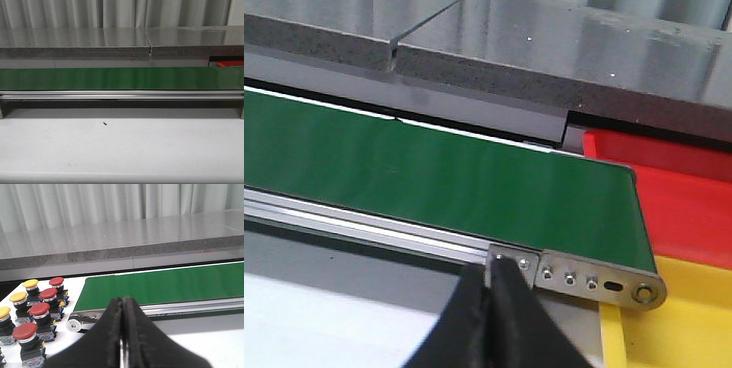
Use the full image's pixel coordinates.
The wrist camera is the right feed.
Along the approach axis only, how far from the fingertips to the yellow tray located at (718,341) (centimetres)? 21 cm
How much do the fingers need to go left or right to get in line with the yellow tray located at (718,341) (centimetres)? right by 16 cm
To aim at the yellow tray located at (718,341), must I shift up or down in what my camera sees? down
